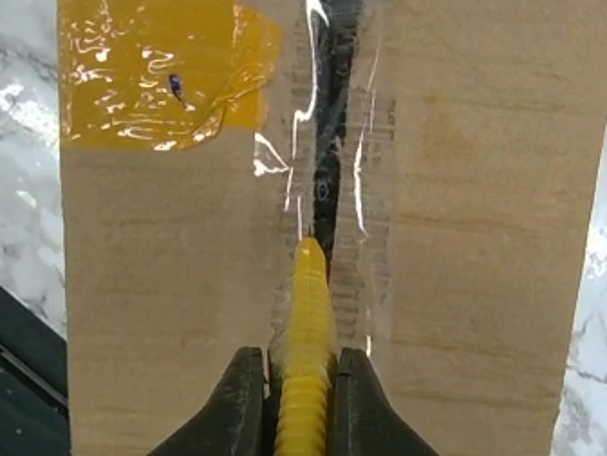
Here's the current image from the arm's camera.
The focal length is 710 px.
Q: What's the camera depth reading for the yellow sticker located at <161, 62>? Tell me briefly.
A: Roughly 0.21 m from the viewpoint.
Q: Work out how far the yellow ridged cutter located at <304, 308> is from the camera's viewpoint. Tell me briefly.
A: 0.14 m, roughly.
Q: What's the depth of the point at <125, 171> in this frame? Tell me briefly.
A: I'd say 0.21 m.
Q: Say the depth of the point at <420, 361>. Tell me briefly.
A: It's about 0.21 m away.
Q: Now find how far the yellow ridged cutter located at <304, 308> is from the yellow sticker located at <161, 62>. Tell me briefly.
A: 0.10 m
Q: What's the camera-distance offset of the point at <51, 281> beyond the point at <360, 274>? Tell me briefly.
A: The point at <51, 281> is 0.19 m farther back.
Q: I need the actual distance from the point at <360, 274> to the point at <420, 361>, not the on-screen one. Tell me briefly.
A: My estimate is 0.03 m.
